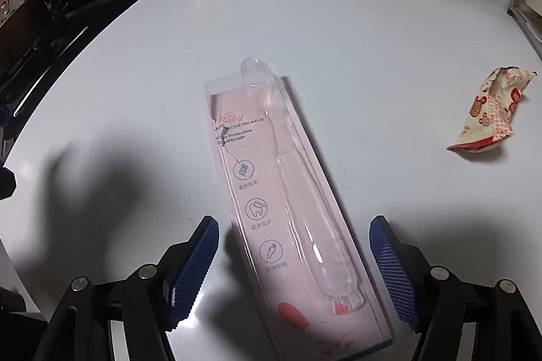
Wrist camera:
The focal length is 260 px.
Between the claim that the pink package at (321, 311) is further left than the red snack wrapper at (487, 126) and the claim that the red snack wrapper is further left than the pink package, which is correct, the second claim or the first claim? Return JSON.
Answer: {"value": "the first claim"}
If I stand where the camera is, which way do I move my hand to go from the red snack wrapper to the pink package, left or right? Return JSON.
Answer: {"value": "left"}
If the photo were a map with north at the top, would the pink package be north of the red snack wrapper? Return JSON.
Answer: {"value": "no"}
